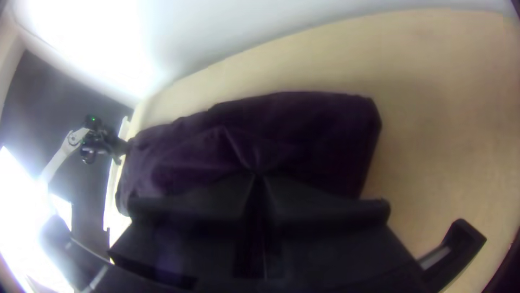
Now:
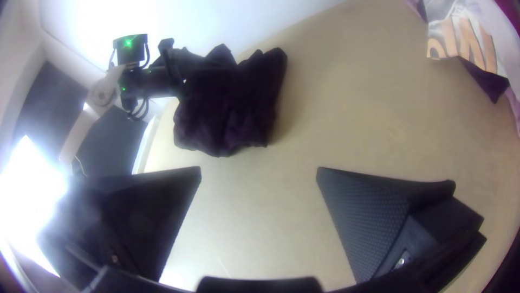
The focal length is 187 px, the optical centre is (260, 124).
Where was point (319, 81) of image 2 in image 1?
hidden
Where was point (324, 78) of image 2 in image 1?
hidden
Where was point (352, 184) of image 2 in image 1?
on the gripper
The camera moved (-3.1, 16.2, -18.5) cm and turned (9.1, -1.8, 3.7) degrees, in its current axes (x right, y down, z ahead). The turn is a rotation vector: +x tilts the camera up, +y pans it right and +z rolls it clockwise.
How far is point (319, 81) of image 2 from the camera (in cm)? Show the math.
In image 1: hidden, so can't triangulate
Depth ~ 28.0 cm
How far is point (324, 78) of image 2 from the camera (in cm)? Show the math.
In image 1: hidden, so can't triangulate
Depth ~ 27.6 cm
